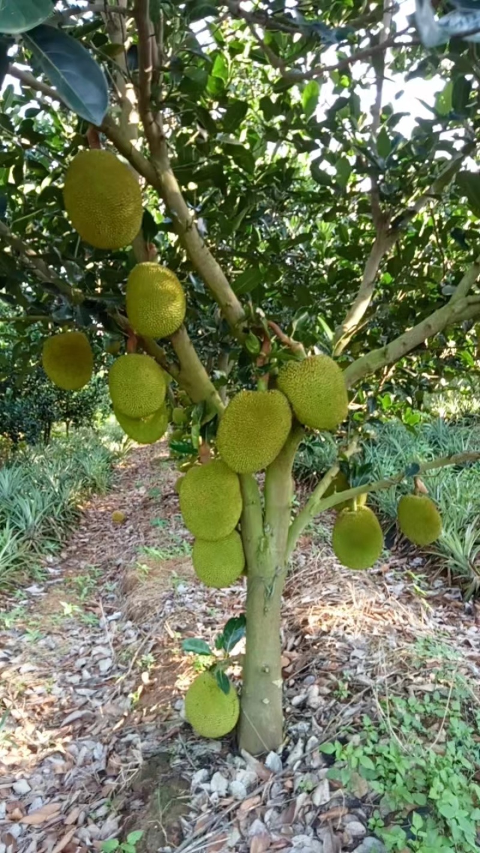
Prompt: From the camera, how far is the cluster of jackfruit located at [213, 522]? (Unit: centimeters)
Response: 238 centimetres

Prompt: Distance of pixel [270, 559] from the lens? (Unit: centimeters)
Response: 258 centimetres

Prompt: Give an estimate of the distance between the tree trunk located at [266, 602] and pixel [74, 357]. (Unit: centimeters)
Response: 107 centimetres

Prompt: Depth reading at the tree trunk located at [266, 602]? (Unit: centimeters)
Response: 261 centimetres

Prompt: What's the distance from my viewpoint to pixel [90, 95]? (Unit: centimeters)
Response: 122 centimetres

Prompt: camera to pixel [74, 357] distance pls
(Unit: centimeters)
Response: 242 centimetres

